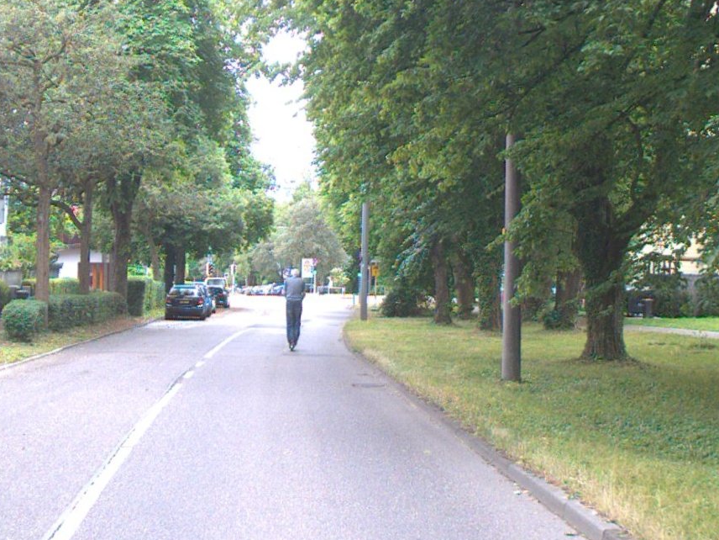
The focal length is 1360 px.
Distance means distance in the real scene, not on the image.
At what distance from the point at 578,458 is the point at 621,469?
38.2 inches

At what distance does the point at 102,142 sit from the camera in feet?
122

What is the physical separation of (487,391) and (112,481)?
8.20m

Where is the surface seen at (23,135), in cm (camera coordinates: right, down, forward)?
(-818, -314, 3262)

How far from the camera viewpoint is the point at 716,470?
10269mm

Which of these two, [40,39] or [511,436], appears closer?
[511,436]

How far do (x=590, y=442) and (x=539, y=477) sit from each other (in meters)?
1.90

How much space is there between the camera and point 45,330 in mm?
33356

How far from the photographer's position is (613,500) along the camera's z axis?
8.86 meters

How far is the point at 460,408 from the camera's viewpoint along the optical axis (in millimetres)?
15212

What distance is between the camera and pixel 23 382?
1996 centimetres

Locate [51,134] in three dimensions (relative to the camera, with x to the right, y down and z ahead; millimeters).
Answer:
(-7140, -2991, 31097)

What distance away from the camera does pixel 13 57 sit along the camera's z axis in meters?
34.2

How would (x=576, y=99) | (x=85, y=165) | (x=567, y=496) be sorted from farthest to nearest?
(x=85, y=165)
(x=576, y=99)
(x=567, y=496)

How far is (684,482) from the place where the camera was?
9.64 m

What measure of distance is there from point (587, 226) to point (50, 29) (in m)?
14.5

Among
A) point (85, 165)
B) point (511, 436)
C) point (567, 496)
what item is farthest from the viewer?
point (85, 165)

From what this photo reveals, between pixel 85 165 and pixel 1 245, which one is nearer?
pixel 85 165

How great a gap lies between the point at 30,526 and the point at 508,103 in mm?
11828

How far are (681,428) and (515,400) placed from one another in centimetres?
267

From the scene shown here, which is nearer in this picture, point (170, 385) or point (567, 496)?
point (567, 496)

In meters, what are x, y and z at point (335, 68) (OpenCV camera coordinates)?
(-0.45, -3.59, 25.42)

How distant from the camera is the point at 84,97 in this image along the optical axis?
3366cm
